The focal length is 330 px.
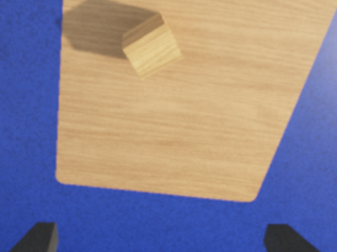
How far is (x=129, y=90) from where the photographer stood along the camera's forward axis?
1.246 feet

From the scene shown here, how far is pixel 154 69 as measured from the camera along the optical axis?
0.318m

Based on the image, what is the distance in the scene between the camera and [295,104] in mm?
414

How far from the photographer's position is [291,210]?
507 mm

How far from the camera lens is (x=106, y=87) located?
37.5cm

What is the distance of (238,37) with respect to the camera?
363mm

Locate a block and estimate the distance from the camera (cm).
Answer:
(150, 46), 30.5 cm

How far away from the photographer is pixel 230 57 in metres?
0.374
